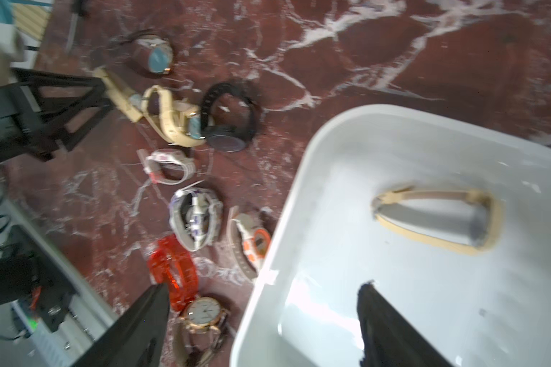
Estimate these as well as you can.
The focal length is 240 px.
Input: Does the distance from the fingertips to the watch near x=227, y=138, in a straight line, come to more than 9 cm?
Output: yes
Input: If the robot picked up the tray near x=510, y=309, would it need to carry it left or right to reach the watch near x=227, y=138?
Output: left
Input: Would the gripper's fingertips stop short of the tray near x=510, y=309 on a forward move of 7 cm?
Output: no
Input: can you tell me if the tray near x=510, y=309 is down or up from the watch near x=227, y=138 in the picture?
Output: down
